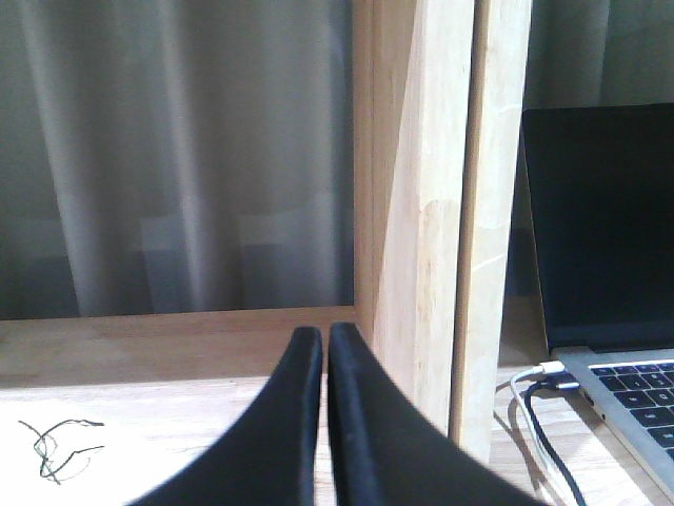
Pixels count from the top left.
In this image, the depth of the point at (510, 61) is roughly 21 centimetres.
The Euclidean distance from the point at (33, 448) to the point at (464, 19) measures 38 centimetres.
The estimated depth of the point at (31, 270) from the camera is 60 centimetres.
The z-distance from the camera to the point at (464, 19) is 20 centimetres.
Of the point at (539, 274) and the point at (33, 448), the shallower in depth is the point at (33, 448).
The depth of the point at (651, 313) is 46 centimetres.
